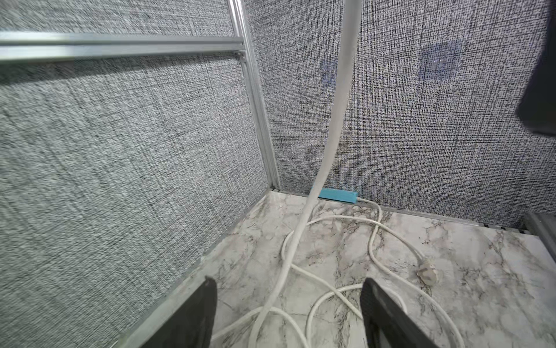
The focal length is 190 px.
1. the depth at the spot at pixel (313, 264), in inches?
~17.4 in.
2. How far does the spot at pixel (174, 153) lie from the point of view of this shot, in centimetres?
~47.3 cm.
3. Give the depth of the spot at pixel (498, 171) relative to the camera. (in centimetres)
~45.5 cm.
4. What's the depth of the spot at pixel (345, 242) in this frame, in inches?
~18.8 in.
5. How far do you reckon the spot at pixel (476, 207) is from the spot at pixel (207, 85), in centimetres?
~77.5 cm.
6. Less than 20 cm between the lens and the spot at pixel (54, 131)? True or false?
False.
